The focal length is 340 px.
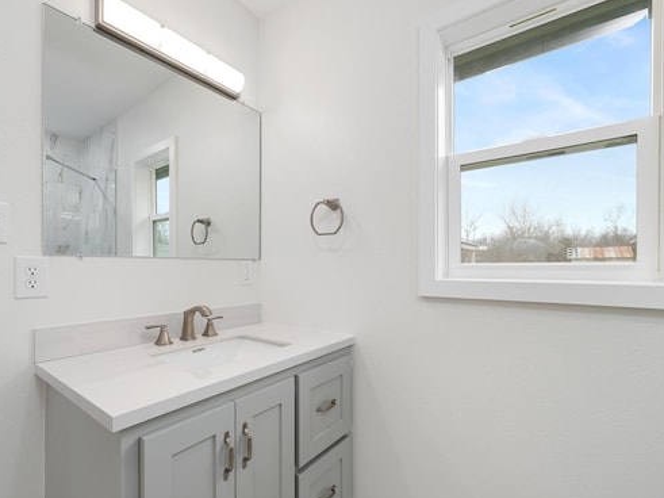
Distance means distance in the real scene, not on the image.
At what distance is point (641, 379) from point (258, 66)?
1.95m

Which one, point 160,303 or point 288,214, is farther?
point 288,214

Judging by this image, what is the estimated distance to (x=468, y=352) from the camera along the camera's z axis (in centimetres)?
119

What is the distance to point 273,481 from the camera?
988mm

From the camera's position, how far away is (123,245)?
3.83 feet

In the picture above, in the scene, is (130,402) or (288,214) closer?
(130,402)

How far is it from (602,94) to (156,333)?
1.69 metres

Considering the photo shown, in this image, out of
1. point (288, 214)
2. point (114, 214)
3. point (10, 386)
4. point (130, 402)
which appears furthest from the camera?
point (288, 214)

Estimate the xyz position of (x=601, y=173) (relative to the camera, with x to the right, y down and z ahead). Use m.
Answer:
(0.80, -0.22, 1.13)

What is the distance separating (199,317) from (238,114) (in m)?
0.99

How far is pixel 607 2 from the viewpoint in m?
1.15

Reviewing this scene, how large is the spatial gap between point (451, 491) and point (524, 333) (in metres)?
0.62

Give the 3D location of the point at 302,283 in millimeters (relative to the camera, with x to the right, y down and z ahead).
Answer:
(-149, 165, 1577)

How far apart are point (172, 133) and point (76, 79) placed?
1.15 ft

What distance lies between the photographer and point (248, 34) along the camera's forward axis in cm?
175

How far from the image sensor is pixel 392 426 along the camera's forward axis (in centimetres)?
132

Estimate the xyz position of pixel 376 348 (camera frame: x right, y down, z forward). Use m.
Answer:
(0.17, 0.40, 1.36)

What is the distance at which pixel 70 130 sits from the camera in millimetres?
1047

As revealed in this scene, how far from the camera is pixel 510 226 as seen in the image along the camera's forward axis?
1255 mm

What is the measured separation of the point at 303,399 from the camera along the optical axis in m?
1.12

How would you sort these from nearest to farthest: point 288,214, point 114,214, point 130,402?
point 130,402
point 114,214
point 288,214

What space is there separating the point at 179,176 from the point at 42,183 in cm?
48
